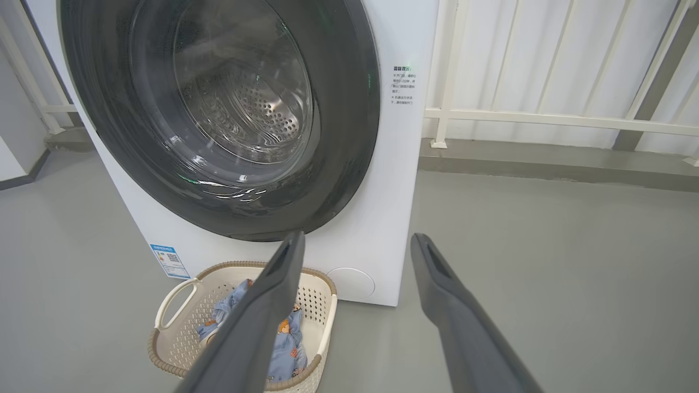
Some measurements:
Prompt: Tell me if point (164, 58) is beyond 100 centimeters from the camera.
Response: no

